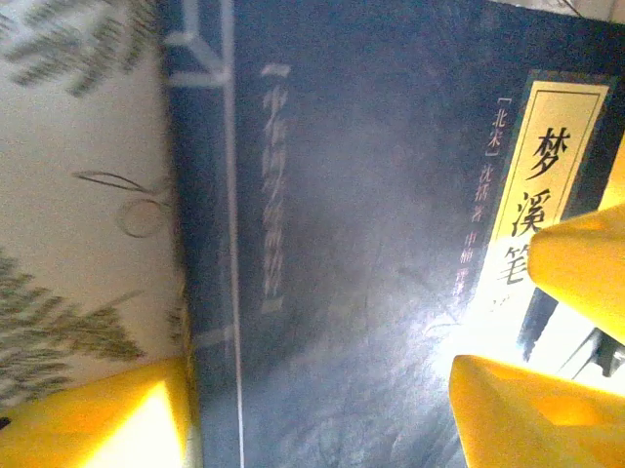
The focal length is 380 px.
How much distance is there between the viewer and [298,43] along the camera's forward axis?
0.227 ft

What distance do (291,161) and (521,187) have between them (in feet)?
0.240

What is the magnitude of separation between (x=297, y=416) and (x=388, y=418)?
0.037 meters

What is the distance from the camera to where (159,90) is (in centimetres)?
7.2

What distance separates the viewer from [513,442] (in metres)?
0.064

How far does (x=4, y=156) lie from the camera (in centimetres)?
6.2

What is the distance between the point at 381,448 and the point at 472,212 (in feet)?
0.282

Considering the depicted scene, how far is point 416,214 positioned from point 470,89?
3.2cm

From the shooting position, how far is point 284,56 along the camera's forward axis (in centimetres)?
6.9

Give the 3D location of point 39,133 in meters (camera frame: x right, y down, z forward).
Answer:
(-0.047, -0.017, 0.064)

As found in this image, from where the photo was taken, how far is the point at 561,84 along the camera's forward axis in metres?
0.101

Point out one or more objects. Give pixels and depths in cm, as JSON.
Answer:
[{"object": "cover", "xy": [371, 194], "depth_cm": 8.8}]

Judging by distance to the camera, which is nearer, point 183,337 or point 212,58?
point 212,58

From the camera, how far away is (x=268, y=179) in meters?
0.076

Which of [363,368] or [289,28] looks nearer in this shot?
[289,28]

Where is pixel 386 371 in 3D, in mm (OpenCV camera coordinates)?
(21, 41, 114)

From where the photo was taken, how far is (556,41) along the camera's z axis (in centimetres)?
9.4

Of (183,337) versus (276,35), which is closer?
(276,35)
